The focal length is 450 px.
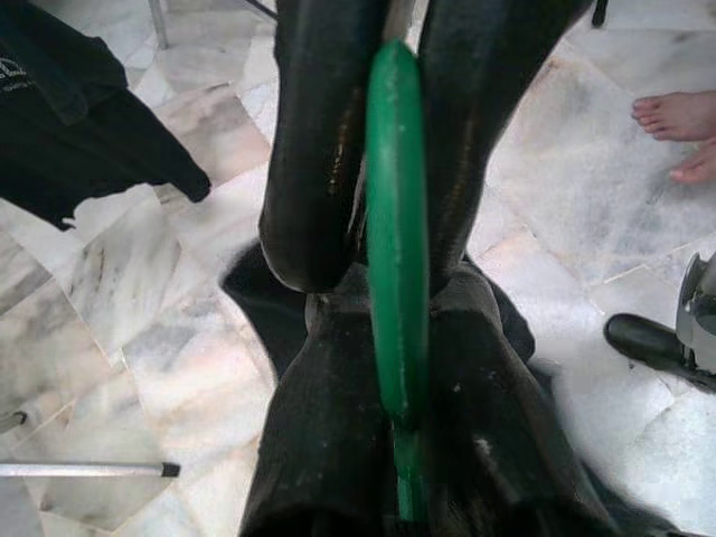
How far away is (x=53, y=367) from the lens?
1.013 m

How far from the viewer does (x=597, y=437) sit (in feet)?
2.169

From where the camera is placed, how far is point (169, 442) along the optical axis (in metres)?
0.879

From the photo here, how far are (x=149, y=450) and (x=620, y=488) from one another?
2.722 feet

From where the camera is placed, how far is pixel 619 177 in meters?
0.777

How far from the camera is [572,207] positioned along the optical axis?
30.86 inches

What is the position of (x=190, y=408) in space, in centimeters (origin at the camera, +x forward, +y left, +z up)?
(88.5, 33.1, -27.2)

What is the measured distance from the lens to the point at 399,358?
0.055 meters

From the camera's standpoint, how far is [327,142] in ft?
0.195

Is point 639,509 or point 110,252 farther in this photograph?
point 110,252

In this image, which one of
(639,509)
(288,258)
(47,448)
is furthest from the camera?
(47,448)

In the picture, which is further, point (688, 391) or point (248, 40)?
point (248, 40)

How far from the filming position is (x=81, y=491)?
35.67 inches

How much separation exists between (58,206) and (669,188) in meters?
1.101

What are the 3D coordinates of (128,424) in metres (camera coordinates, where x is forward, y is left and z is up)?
(0.918, 0.473, -0.315)

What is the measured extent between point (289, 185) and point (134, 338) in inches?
40.71

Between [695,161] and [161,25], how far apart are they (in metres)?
1.196

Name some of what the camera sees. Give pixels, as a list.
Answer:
- green hanger [394,224]
